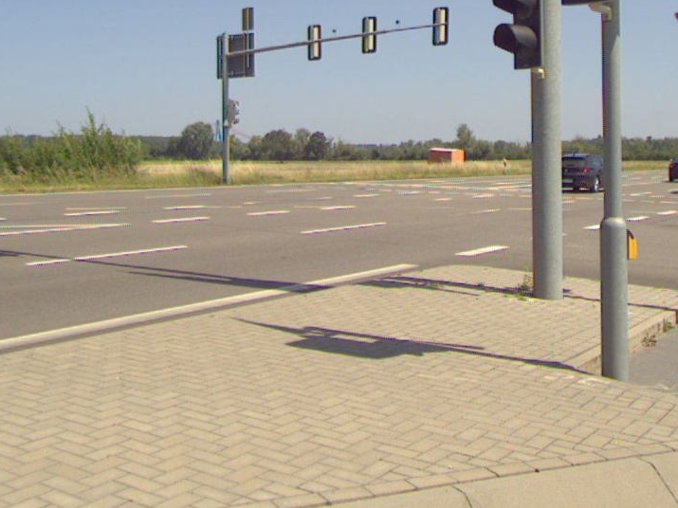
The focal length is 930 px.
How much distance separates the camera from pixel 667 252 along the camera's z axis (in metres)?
13.4

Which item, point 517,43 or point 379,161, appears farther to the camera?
point 379,161

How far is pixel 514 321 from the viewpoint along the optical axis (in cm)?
714

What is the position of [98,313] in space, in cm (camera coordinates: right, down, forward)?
(-203, 47, 787)

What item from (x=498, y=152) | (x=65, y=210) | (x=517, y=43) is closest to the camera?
(x=517, y=43)

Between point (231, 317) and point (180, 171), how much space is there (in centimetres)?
3129

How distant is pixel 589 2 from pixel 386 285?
3.65 m

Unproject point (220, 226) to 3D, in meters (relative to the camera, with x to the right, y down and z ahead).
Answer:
(-2.05, -0.45, 16.04)

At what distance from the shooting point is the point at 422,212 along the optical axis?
1974cm

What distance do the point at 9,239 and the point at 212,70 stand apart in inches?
1061

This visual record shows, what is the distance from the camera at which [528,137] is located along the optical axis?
8632 millimetres

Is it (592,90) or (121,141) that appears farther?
(121,141)

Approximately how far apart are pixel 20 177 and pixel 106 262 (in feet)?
69.5

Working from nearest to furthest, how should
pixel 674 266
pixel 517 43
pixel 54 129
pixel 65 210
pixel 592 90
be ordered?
1. pixel 592 90
2. pixel 517 43
3. pixel 674 266
4. pixel 65 210
5. pixel 54 129

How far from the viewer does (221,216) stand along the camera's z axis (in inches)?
702

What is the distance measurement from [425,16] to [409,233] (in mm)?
19965

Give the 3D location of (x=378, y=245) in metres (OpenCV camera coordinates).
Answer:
(0.58, -0.13, 13.70)

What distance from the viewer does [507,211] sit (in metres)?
20.6

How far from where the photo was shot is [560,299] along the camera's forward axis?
840cm

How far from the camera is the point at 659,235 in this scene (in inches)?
624

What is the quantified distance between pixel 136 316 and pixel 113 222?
8.67 m

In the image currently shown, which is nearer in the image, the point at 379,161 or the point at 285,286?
the point at 285,286

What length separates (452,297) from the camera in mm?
8192
